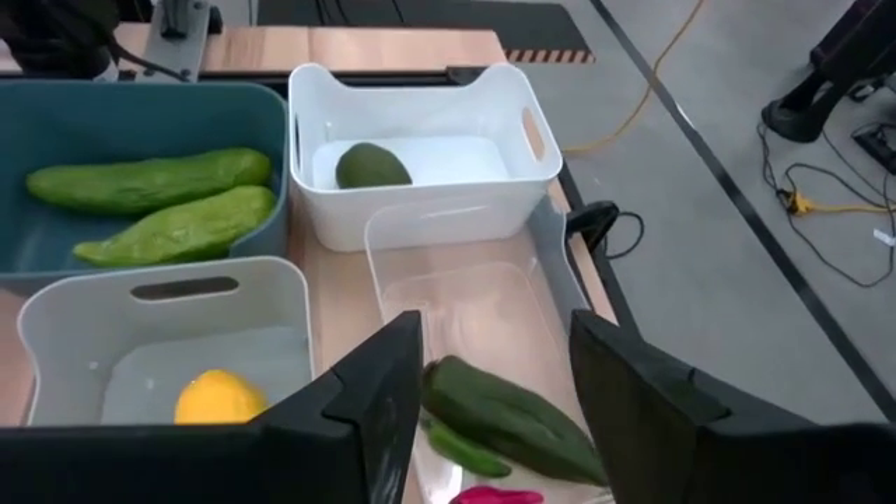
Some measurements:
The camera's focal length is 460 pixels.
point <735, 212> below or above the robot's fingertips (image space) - Above
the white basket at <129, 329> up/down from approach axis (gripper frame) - 8.8cm down
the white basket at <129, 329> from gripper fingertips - 27.8cm
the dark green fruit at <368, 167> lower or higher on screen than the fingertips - Higher
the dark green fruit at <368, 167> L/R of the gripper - Left
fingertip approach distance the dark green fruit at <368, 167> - 25.8cm
